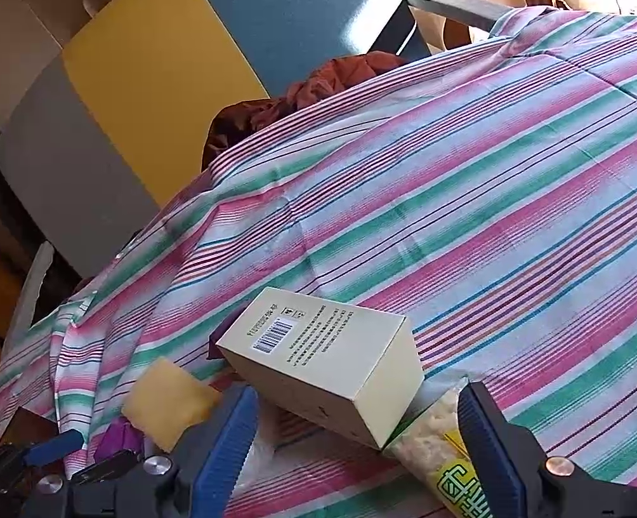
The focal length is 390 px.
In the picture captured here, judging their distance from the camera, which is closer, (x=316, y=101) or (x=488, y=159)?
(x=488, y=159)

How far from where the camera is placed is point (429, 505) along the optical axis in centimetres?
15.8

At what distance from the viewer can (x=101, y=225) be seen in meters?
0.943

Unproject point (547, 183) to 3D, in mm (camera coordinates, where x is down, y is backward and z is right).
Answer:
(-57, -241, 162)

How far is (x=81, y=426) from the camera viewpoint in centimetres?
32.4

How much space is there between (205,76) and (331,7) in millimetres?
313

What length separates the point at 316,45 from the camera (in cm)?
77.0

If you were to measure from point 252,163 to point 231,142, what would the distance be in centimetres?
23.9

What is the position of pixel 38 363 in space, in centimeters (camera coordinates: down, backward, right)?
(14.9, -47.2, -43.7)

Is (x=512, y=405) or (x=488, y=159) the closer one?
(x=512, y=405)

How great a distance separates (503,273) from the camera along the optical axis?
0.720 ft

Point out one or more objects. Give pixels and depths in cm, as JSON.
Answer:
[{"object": "snack bar", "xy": [464, 482], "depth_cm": 14.0}, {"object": "white box", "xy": [328, 358], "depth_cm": 17.6}]

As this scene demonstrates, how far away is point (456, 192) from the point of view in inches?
10.92

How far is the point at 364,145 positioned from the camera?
1.204ft

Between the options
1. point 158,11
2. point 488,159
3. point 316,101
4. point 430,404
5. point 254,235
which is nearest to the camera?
point 430,404

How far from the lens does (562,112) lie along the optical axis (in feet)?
0.899

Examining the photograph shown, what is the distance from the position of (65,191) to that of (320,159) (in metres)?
0.845

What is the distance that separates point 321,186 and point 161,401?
228 millimetres
